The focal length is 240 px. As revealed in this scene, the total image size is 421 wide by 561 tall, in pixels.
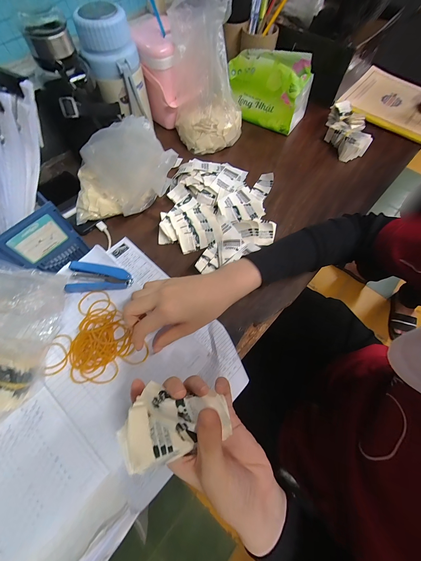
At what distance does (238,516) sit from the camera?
0.182 metres

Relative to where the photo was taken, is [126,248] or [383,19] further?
[383,19]

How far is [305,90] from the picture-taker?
1.621 feet

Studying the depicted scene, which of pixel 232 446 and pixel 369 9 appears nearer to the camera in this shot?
pixel 232 446

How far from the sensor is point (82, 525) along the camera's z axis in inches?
9.41

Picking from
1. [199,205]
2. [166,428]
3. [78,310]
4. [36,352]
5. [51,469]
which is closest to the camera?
[166,428]

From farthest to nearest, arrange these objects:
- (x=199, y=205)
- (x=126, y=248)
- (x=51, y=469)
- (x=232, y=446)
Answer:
(x=199, y=205)
(x=126, y=248)
(x=51, y=469)
(x=232, y=446)

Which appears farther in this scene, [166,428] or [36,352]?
[36,352]

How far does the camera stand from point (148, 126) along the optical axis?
1.191ft

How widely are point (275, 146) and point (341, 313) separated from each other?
405 millimetres

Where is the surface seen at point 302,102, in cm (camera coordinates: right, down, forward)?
(20.2, -39.2, 51.8)

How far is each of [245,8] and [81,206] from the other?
0.613 m

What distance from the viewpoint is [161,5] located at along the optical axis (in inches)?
18.75

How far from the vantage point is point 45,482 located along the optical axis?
0.831 feet

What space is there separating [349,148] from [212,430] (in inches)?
22.86

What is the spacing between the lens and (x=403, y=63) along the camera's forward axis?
2.222 feet

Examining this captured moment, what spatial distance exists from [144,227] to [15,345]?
26.4 cm

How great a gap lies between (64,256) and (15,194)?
128mm

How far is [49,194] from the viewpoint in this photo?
1.670 feet

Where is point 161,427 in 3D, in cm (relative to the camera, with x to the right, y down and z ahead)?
(-3.8, 11.3, 18.0)

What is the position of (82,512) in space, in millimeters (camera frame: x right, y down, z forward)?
(-133, 241, 245)

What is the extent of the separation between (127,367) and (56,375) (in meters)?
0.087

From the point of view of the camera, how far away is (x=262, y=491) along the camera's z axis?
0.198 metres
